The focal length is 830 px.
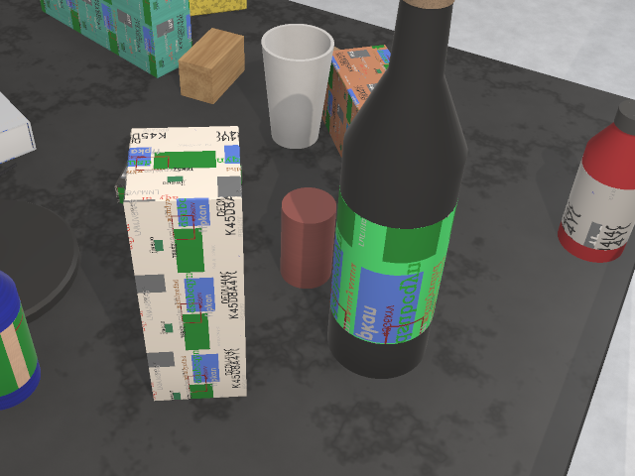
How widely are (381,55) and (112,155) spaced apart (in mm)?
272

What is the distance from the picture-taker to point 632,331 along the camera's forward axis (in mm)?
1701

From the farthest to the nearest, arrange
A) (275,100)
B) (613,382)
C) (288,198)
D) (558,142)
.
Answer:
(613,382), (558,142), (275,100), (288,198)

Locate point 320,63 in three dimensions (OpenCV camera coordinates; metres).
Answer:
(0.003, -0.155, 0.736)

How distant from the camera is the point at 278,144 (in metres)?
0.81

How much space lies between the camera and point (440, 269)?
0.55 m

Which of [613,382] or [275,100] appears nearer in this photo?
[275,100]

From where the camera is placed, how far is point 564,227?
0.71 meters

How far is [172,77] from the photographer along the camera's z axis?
0.88 metres

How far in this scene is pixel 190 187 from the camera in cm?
46.5

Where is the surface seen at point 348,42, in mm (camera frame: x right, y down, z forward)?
(36, -226, 953)

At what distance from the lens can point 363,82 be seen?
29.54 inches

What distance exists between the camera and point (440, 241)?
20.70 inches

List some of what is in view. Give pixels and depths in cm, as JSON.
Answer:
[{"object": "bottle", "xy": [611, 184], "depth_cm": 65.1}, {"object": "block", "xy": [211, 65], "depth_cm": 82.7}, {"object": "cylinder", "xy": [307, 237], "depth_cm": 63.0}, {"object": "cup", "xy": [296, 81], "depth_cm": 74.1}]

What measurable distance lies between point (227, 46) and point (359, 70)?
0.17m

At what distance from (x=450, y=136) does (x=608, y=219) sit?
254 mm

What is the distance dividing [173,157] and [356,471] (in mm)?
240

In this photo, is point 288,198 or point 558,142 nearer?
point 288,198
